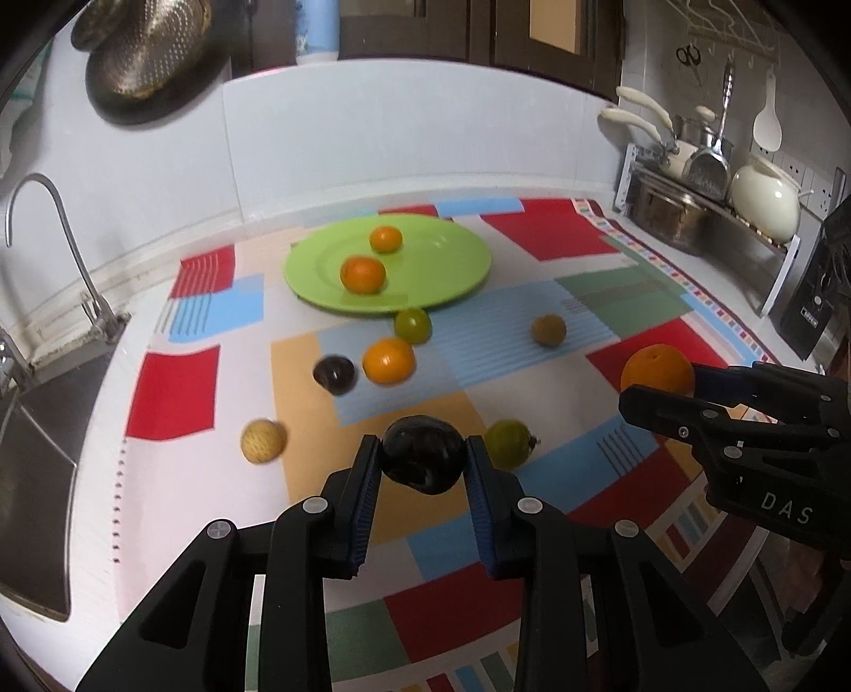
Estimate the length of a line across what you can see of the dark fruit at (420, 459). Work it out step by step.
True size ≈ 2.5 cm
Edge pixels: (409, 487), (437, 418)
Size in pixels = √((437 - 409)² + (487 - 418)²) = 74 px
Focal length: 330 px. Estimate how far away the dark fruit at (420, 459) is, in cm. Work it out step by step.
Depth = focal length × true size / size in pixels = 330 × 2.5 / 74 = 11.1 cm
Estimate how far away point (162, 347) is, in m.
0.23
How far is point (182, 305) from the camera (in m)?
0.28
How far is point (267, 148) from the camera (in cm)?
31.7
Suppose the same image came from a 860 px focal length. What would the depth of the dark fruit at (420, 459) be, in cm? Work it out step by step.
Depth = focal length × true size / size in pixels = 860 × 2.5 / 74 = 29.1 cm
